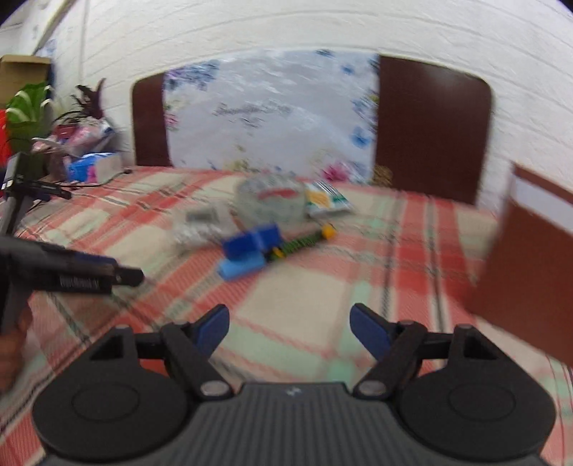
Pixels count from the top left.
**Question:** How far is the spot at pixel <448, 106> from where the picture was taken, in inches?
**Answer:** 13.2 in

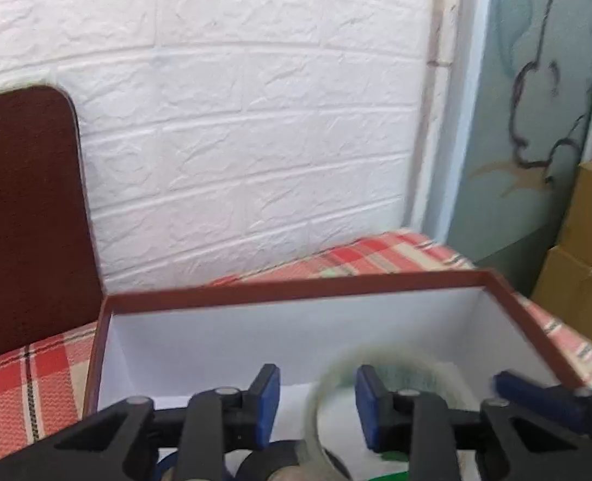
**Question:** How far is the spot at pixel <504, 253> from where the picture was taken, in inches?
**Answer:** 37.3 in

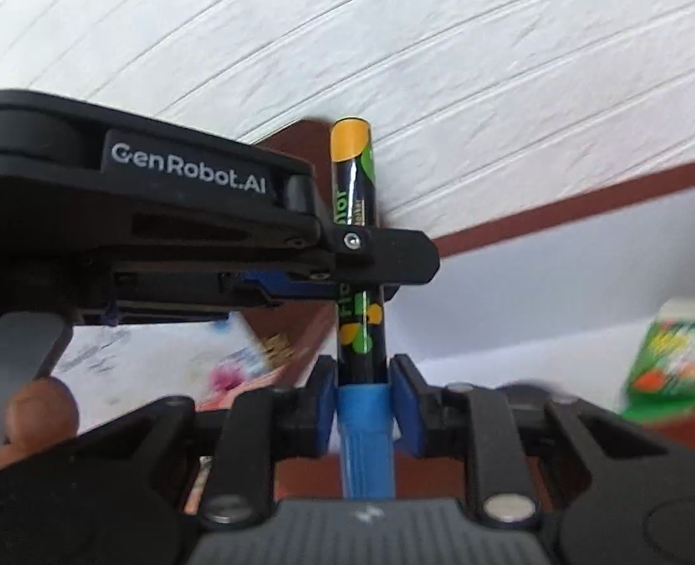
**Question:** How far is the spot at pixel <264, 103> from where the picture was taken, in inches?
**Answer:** 18.5 in

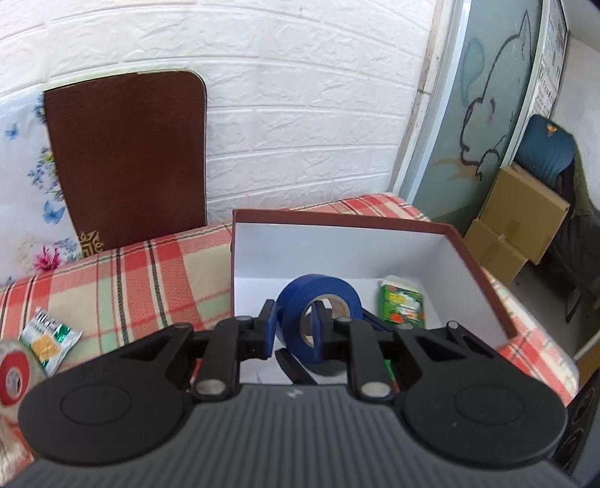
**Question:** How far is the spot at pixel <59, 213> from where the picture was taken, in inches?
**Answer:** 10.5 in

